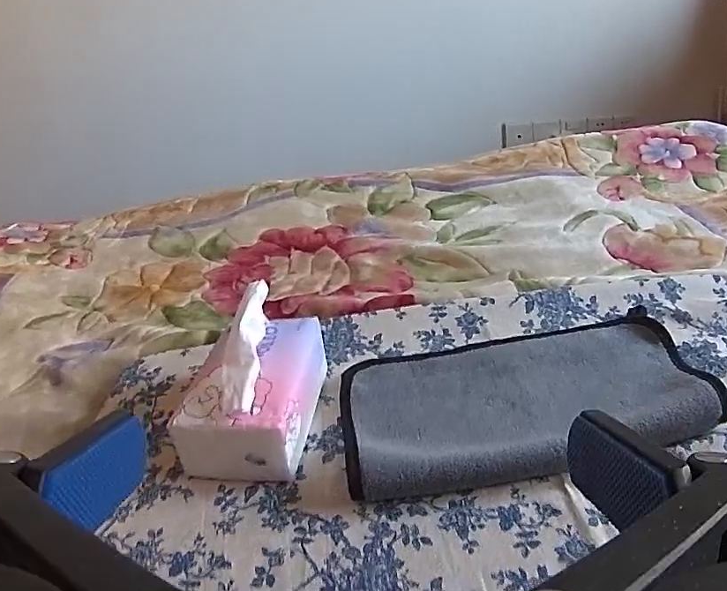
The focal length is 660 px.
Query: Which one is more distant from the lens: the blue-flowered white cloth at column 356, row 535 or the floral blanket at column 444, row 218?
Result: floral blanket
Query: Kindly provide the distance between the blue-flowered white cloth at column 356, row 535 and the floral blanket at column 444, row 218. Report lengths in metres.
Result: 0.535
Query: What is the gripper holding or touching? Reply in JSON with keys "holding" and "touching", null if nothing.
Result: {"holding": null, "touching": null}
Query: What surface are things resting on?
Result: They are resting on a white cloth with blue flowers, spread over what looks like a bed.
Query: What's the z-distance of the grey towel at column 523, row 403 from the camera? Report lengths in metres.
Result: 0.473
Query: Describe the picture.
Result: A pack of tissues and a folded grey cloth with black edging lie on flower-patterned fabric, with two blue-padded gripper jaws in the foreground and a plain wall behind.
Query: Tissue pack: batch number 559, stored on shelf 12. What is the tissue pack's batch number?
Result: The tissue pack's batch number is 559.
